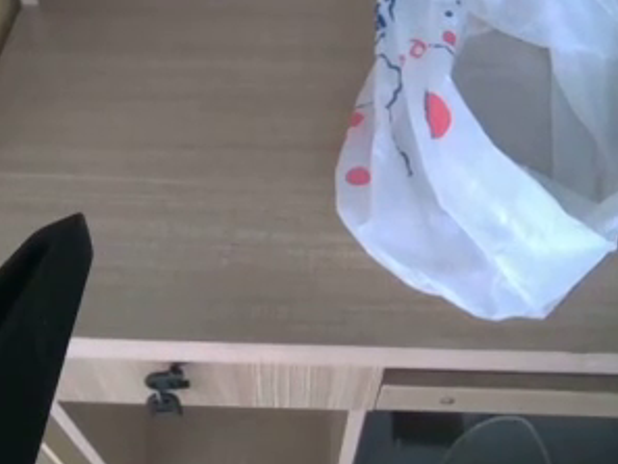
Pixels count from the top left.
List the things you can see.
A white plastic bag with red and blue markings, a wooden desk or cabinet, a small black fixture on its front, a dark gripper finger
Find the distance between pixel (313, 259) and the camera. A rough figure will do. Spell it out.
four hundred fifty-four millimetres
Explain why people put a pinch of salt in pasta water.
Salt seasons the pasta as it cooks, so it tastes less bland.
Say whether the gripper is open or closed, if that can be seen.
Only one dark finger is in view at the left edge, so I can't tell for sure whether the gripper is open or closed.
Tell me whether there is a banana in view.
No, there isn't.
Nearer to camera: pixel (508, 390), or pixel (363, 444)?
pixel (508, 390)
